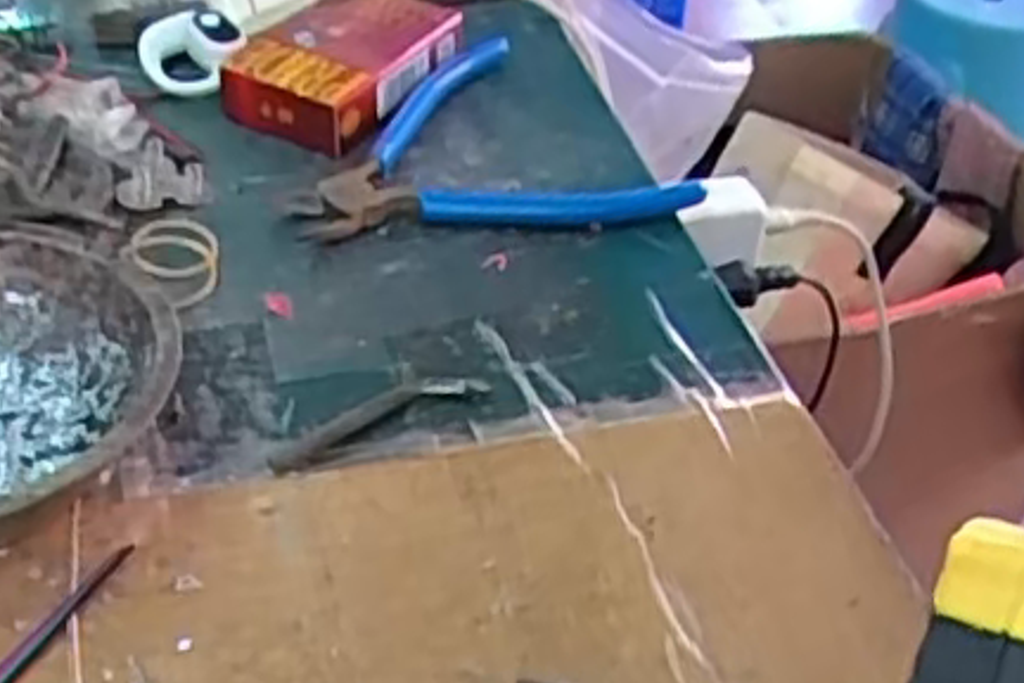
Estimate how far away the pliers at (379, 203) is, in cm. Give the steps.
Opposite edges: (289, 206), (703, 185)
Actual span across the line of sight ≈ 15.8 cm
Apparent span = √((703 - 289)² + (206 - 185)²) = 415 px
Focal length ≈ 1360 px
Depth = focal length · actual span / apparent span = 1360 · 15.8 / 415 = 51.8 cm
